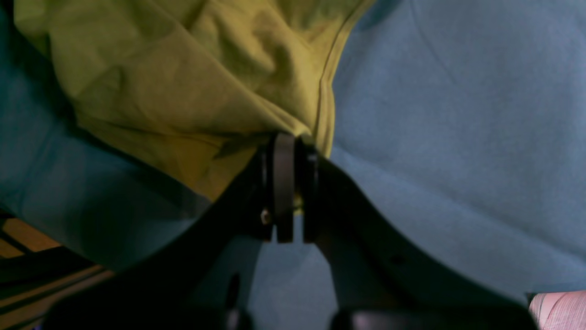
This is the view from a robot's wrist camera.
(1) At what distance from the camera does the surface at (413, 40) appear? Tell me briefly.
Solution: I'd estimate 21.1 centimeters.
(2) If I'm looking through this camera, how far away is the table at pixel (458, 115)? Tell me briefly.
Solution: The table at pixel (458, 115) sits about 20.4 centimeters away.
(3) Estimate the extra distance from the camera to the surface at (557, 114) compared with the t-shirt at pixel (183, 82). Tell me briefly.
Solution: Around 5.9 centimeters deeper.
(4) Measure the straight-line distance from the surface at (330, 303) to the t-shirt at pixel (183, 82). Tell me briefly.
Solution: The distance is about 18.4 centimeters.
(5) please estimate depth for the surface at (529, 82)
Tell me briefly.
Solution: Roughly 20.6 centimeters from the viewpoint.
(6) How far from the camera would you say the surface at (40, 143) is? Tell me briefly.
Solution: Around 21.0 centimeters.
